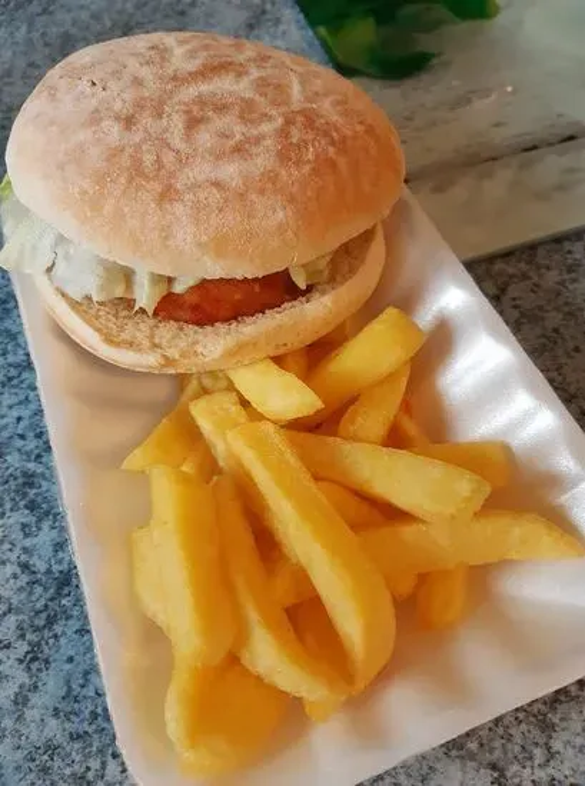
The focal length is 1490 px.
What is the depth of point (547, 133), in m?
0.552
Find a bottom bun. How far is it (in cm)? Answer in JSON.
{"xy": [229, 336], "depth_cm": 42.1}
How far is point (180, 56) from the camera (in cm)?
44.4
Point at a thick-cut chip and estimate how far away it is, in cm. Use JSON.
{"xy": [322, 548], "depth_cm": 35.4}
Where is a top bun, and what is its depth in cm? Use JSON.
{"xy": [203, 156], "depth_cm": 41.3}
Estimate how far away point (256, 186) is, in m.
0.411
